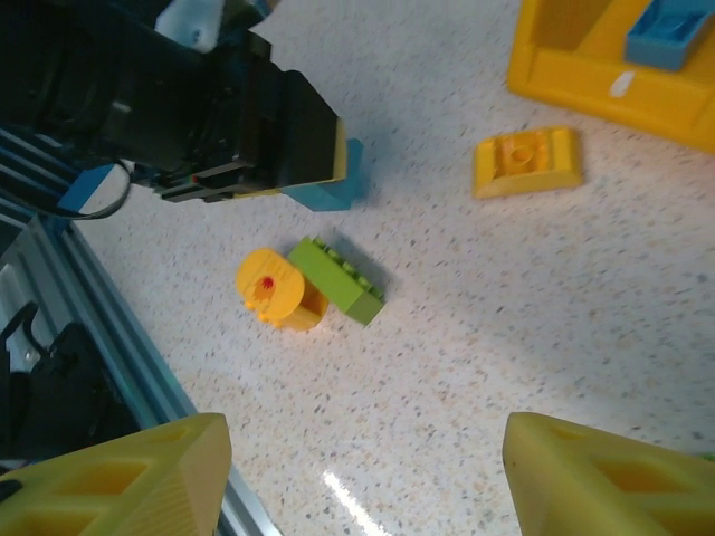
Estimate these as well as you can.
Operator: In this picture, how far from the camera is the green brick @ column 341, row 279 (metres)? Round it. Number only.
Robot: 0.27
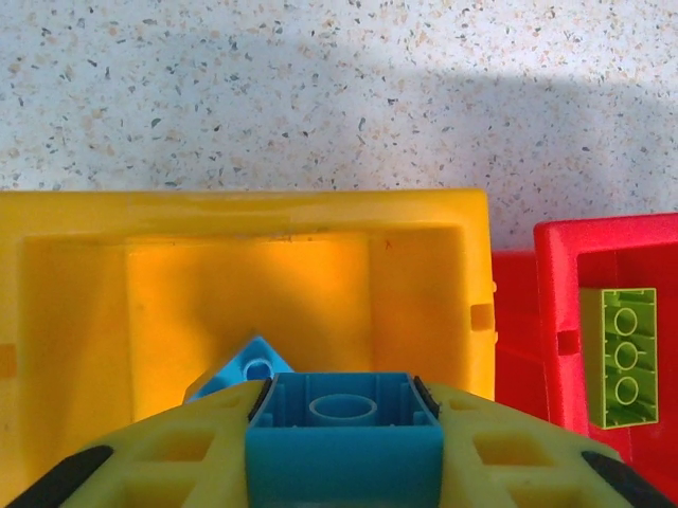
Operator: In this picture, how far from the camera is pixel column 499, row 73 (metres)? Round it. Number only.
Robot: 0.20
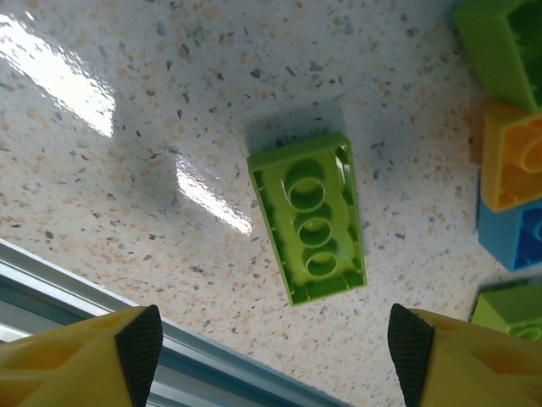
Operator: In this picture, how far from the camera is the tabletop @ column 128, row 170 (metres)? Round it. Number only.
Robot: 0.11
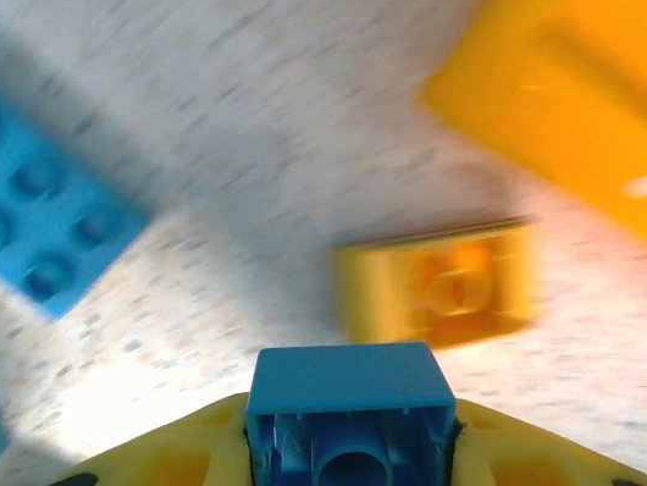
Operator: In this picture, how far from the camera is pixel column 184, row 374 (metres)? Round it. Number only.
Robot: 0.14
